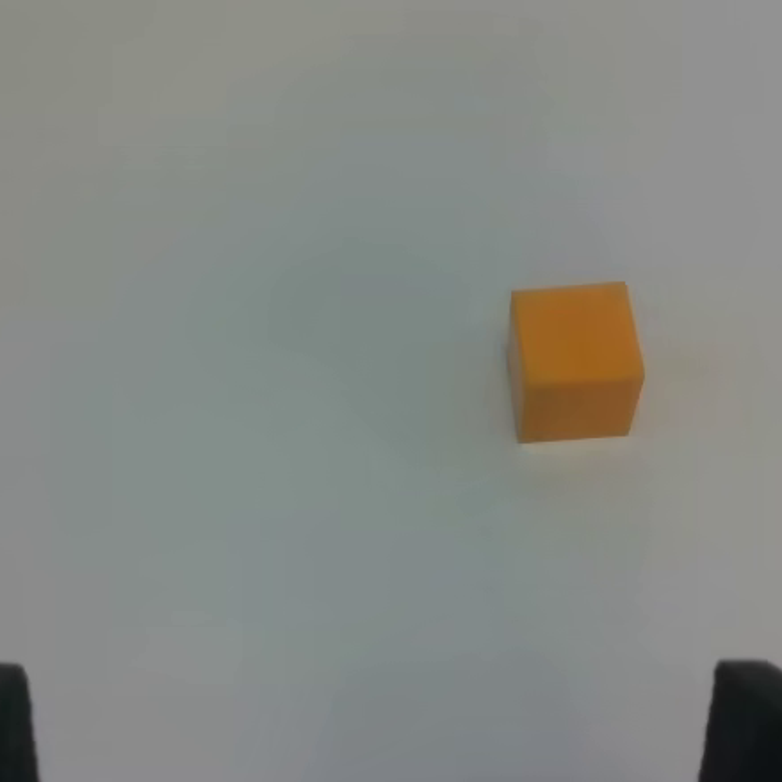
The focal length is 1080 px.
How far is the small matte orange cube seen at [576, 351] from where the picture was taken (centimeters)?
36.5 centimeters
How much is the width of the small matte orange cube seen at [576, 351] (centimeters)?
4.3 centimeters
